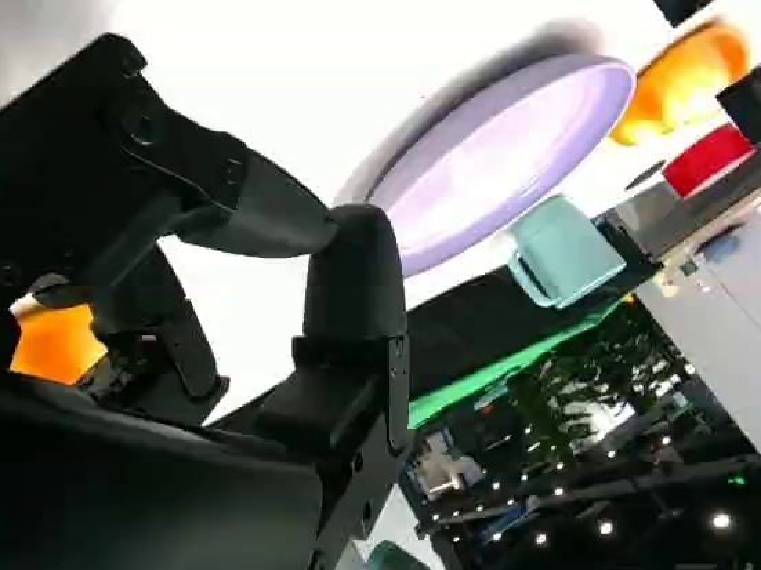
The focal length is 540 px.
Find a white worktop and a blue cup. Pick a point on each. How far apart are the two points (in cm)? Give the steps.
White worktop: at (304, 82), depth ≈ 20.3 cm
Blue cup: at (565, 262), depth ≈ 52.4 cm
Gap in the image plane ≈ 23.9 cm
Depth gap = 52.4 - 20.3 = 32.1 cm
Total distance = √(gap in the image plane² + depth gap²) = √(23.9² + 32.1²) = 40.0 cm
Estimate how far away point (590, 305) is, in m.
1.110
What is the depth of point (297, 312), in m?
0.435
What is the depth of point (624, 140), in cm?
39.2
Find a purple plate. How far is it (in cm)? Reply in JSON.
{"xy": [496, 152], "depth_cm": 34.3}
